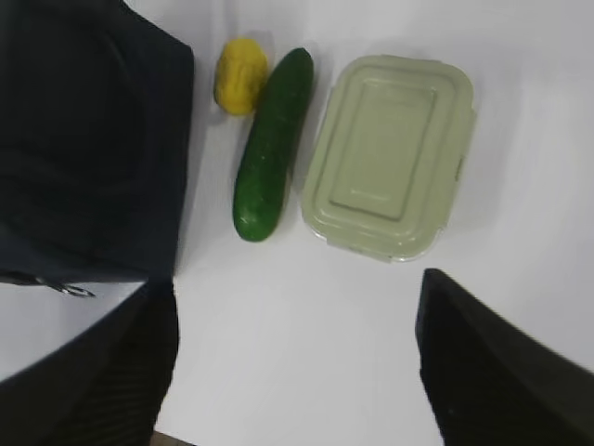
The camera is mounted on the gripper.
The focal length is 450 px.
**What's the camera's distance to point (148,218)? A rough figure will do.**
39 cm

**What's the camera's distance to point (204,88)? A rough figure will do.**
47 cm

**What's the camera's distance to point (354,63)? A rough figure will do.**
35 cm

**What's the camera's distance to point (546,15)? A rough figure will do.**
37 cm

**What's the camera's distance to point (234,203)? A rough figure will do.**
39 cm

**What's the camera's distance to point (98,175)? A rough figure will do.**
33 cm

